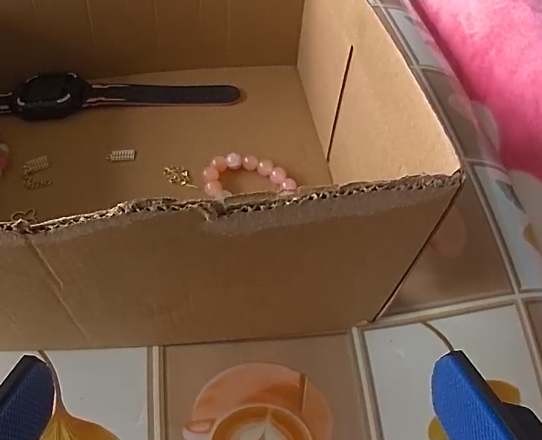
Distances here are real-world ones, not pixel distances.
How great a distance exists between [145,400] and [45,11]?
0.831 feet

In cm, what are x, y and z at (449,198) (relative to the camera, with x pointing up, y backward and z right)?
(0.7, -14.6, 5.8)

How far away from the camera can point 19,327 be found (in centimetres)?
17.8

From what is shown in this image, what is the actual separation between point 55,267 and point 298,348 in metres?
0.121

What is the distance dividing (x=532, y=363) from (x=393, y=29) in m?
0.293

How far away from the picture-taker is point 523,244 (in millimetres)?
256

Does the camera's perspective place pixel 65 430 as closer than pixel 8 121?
Yes

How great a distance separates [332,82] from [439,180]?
0.454 ft

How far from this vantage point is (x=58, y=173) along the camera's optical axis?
0.267m

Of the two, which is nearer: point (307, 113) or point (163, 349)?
point (163, 349)

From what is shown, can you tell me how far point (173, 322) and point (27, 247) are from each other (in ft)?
0.252

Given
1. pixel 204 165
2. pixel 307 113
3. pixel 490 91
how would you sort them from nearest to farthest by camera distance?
pixel 204 165
pixel 307 113
pixel 490 91

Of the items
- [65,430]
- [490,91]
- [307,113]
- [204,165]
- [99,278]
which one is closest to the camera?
[99,278]

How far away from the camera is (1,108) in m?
0.294

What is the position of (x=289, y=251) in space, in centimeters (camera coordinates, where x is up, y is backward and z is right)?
(-1.0, -15.4, 0.6)

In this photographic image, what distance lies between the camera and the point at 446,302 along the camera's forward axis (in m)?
0.232

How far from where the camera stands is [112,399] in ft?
0.640

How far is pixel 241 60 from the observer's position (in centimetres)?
33.4

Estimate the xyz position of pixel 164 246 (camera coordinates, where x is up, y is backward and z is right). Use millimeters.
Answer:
(-8, -141, -32)

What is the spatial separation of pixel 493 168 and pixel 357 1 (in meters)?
0.153

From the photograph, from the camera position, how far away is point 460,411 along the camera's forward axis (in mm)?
92

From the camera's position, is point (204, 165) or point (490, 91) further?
point (490, 91)

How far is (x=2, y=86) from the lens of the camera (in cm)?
30.8
